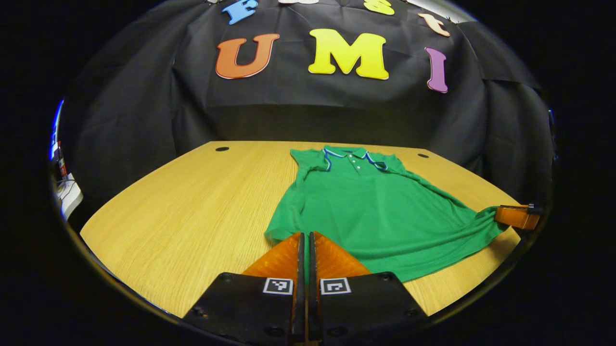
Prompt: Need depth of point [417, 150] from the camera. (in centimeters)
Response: Around 61.9 cm

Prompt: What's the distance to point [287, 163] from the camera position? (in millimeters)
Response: Around 425 mm

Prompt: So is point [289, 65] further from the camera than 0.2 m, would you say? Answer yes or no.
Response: Yes

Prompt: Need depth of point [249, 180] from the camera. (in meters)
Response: Around 0.328 m

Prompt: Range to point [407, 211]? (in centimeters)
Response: Around 22.5 cm

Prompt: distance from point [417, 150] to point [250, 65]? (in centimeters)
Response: Around 91.3 cm

